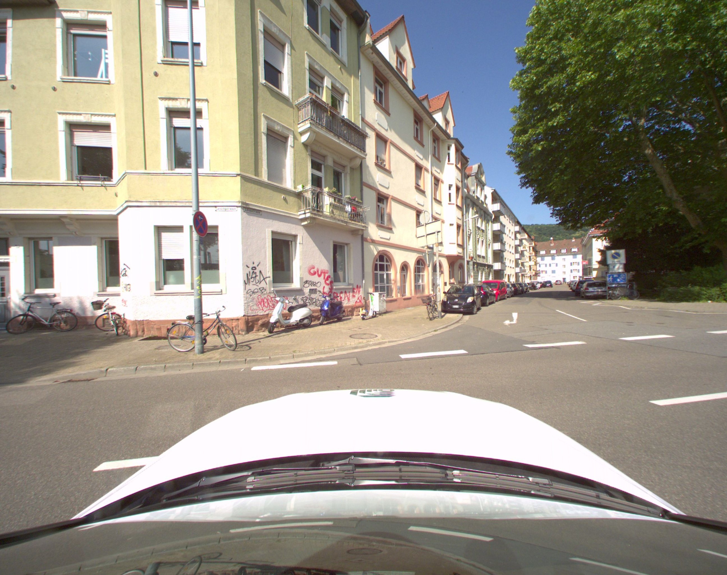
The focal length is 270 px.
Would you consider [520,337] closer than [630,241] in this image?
Yes

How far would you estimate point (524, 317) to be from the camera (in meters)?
11.7

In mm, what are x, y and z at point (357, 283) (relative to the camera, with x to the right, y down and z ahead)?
(-536, -106, 13509)

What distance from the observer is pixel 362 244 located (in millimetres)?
13804

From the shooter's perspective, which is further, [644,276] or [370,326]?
[644,276]

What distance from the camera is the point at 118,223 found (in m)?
10.0

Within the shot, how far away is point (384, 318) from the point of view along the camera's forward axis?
1224cm

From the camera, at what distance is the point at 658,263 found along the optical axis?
68.2 ft

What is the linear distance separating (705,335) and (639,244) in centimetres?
2375

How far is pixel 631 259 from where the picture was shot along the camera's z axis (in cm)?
2224

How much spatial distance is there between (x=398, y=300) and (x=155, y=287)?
11716mm

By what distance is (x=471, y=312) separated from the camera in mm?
13763

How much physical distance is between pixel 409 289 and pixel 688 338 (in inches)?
490

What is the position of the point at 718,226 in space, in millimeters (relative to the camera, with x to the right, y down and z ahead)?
(20070, -3361, 15605)

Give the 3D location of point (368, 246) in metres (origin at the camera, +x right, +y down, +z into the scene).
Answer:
(0.01, -2.05, 14.28)

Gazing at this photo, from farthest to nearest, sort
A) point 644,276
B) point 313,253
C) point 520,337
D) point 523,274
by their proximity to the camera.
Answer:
point 523,274 > point 644,276 > point 313,253 > point 520,337

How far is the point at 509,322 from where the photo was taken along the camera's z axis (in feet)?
35.1

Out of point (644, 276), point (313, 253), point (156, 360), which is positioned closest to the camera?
point (156, 360)

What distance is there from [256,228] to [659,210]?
26261 millimetres

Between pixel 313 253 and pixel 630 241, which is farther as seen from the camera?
pixel 630 241

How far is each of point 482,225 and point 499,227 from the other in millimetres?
6507

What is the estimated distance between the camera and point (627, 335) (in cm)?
745

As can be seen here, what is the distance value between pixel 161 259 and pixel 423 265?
15.7 meters
